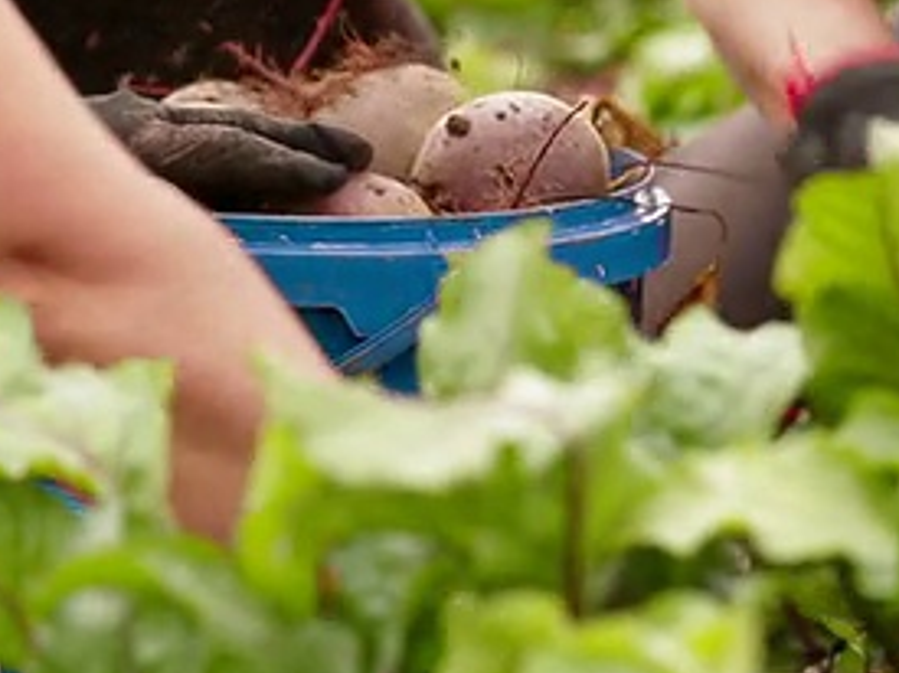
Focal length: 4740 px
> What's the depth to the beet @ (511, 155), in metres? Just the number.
2.67
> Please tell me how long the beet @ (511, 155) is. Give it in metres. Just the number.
0.11
